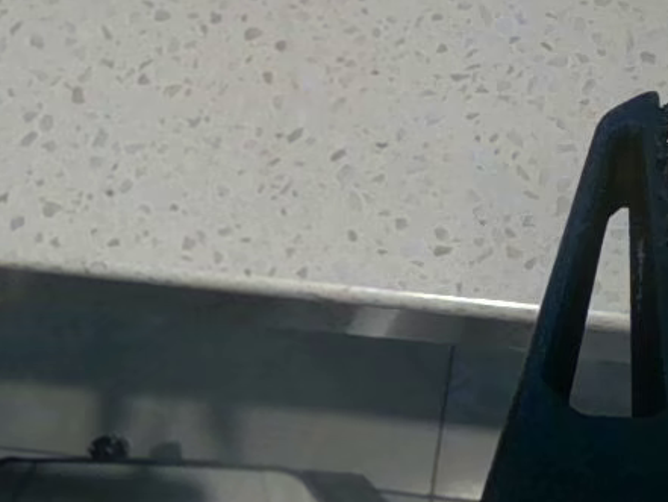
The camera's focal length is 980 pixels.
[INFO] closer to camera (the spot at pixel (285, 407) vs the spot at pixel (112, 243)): spot at pixel (112, 243)
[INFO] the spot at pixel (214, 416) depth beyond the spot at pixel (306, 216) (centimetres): 86.0
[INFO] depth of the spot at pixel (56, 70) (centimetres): 25.9
